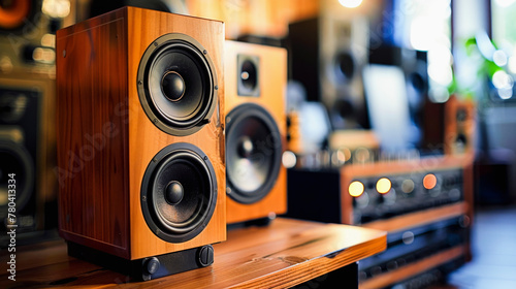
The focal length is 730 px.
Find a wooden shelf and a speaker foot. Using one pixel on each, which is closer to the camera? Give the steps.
Wooden shelf: pixel (419, 218), depth: about 211.3 cm
Speaker foot: pixel (147, 263), depth: about 102.2 cm
Compare the depths: 102.2 < 211.3
Closer: speaker foot
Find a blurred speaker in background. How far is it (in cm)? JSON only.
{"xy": [331, 64], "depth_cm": 211.5}
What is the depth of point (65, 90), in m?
1.150
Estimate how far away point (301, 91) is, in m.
2.174
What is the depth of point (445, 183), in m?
2.289
